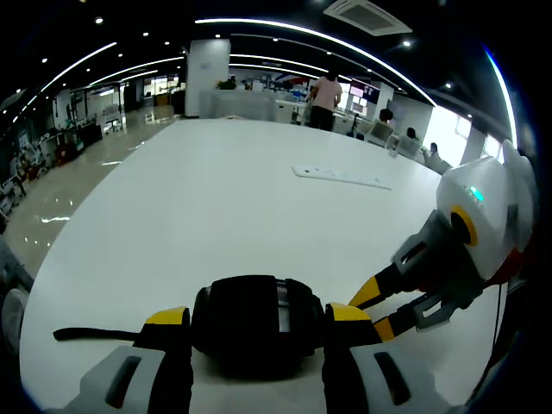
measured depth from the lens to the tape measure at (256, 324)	3 in
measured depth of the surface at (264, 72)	180 in
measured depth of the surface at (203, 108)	31 in
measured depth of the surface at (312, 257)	9 in
